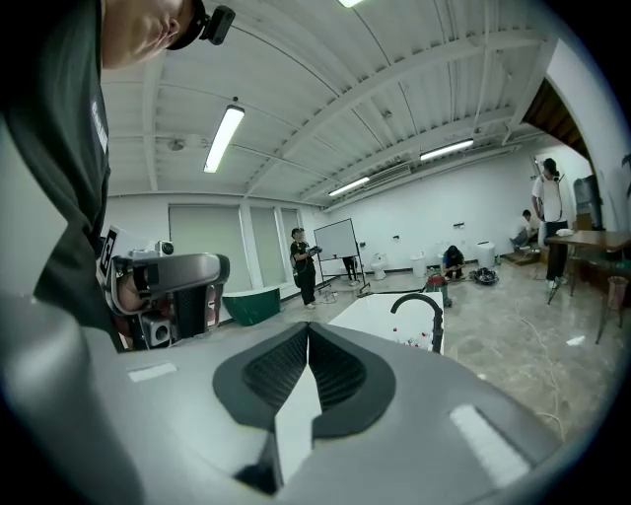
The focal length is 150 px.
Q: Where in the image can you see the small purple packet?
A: I don't see a small purple packet.
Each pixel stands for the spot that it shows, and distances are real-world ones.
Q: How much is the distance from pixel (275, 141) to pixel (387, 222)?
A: About 387 centimetres apart.
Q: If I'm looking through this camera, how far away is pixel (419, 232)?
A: About 379 centimetres from the camera.
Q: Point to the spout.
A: (437, 317)
